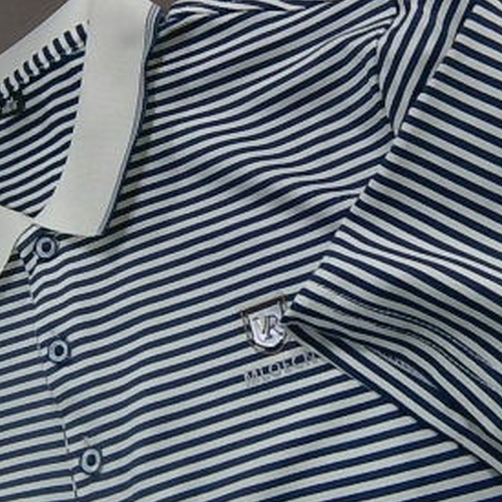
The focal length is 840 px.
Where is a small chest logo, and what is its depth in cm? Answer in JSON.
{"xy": [261, 320], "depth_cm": 34.7}
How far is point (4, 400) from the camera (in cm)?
38.9
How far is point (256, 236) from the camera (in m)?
0.356
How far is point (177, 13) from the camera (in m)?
0.387
